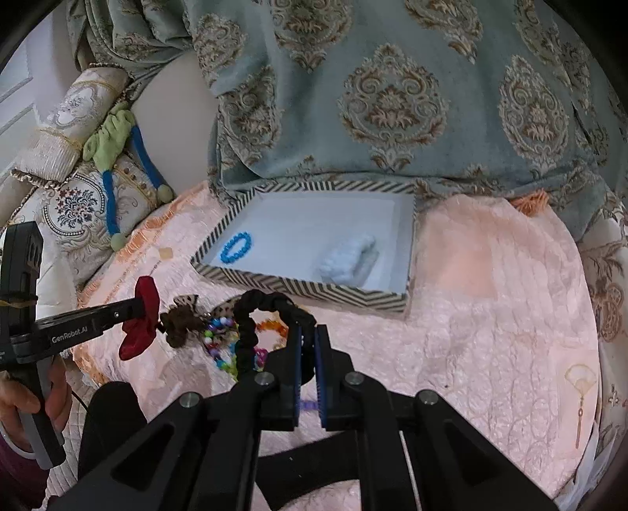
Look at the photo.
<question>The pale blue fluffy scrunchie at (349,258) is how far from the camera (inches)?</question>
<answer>The depth is 11.1 inches.</answer>
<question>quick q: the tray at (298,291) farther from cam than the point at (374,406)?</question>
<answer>Yep</answer>
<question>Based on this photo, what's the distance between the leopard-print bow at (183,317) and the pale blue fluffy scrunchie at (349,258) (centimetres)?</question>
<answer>I get 22.7 centimetres.</answer>
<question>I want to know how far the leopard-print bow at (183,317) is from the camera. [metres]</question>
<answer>Its depth is about 0.286 metres.</answer>
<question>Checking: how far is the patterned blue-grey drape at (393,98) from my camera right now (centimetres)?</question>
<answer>About 33.4 centimetres from the camera.</answer>
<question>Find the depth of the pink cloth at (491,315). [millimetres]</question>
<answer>About 208 millimetres.</answer>
